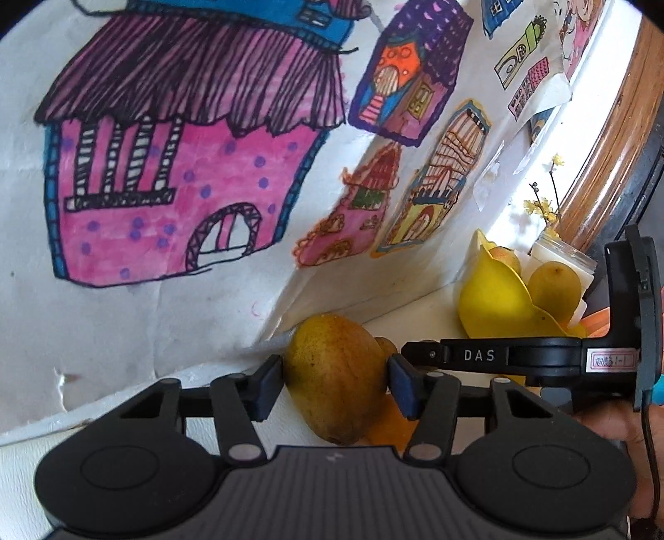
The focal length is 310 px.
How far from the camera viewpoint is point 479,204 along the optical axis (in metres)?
0.278

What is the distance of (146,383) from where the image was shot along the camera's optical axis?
90mm

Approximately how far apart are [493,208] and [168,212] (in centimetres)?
35.8

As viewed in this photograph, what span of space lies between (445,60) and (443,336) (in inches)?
10.45

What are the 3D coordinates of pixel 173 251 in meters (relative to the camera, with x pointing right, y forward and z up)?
(-0.044, 0.075, 0.010)

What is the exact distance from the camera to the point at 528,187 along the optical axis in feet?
1.072

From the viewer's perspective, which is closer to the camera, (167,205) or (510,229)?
(167,205)

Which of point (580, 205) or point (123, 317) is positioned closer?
point (123, 317)

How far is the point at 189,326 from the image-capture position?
9.5 centimetres

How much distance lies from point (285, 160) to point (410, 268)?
0.576ft

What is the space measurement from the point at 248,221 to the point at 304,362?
0.069 metres

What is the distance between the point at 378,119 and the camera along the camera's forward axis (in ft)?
0.300

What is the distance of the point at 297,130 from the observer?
7.6 centimetres

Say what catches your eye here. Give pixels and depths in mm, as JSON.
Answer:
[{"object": "large yellow-brown mango", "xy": [336, 381], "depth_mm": 124}]

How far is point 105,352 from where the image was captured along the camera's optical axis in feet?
0.235

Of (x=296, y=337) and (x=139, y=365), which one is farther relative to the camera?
(x=296, y=337)

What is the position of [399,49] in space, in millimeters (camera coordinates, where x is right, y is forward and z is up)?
(20, 73, 74)

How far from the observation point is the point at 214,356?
115 mm
